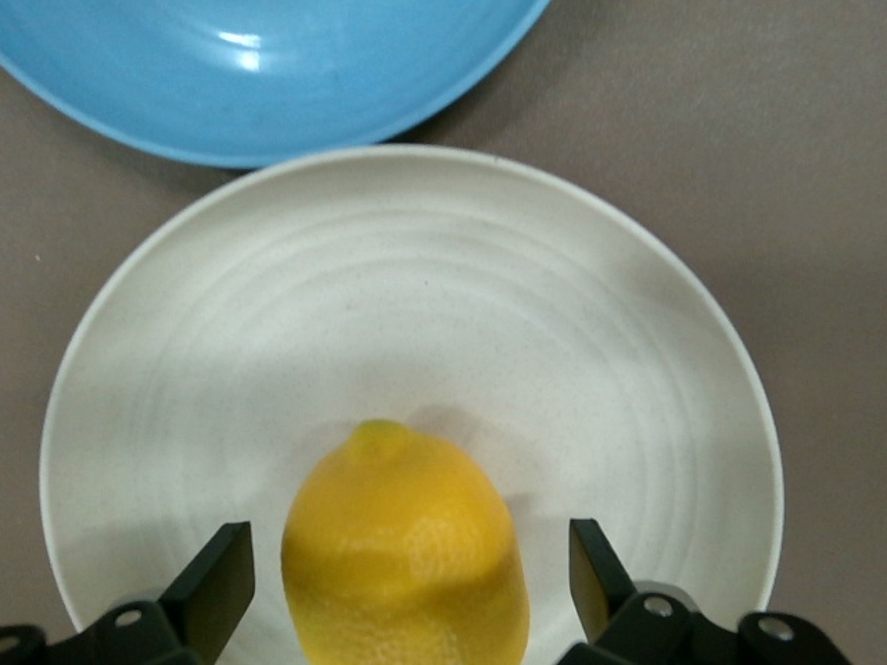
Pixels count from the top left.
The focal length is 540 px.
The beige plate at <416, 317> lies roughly 6.6 centimeters from the fingertips.
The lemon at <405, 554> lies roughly 3.3 centimeters from the fingertips.
